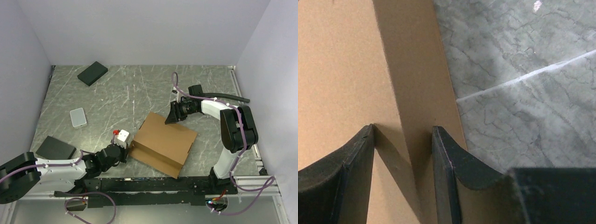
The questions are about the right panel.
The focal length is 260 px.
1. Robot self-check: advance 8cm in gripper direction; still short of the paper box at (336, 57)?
No.
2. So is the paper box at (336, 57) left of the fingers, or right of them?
Left.
